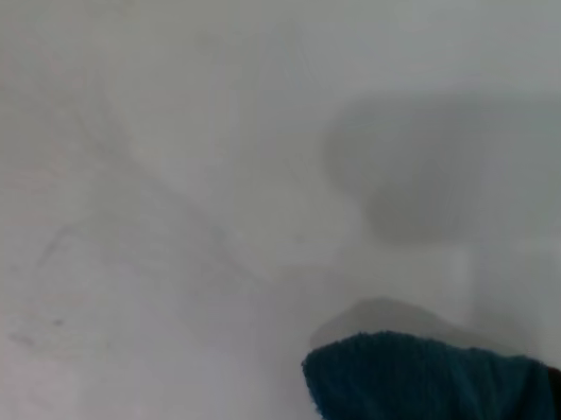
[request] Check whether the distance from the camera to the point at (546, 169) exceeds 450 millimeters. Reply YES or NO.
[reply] NO
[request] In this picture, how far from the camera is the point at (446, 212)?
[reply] 230 millimeters from the camera.
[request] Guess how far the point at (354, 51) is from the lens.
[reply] I'd say 237 millimeters.
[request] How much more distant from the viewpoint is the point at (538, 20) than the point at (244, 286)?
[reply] That's about 38 millimeters.
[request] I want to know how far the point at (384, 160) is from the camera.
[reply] About 230 millimeters from the camera.
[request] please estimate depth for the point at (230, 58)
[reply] 228 millimeters, roughly.
